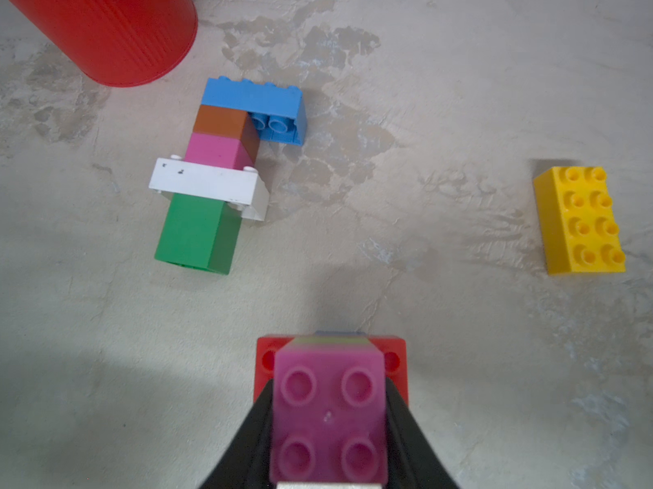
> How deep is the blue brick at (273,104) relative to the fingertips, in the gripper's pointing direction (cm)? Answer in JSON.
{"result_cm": 13.5}
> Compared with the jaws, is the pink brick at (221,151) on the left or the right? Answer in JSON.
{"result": "left"}
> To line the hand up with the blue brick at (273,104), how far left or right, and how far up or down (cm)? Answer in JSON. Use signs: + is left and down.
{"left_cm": 3.8, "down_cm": -8.2}
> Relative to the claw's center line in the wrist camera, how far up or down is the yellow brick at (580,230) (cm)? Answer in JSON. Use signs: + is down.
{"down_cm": -1.8}
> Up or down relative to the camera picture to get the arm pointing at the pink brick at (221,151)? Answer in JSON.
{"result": "up"}
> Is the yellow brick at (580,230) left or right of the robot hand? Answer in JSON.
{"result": "right"}
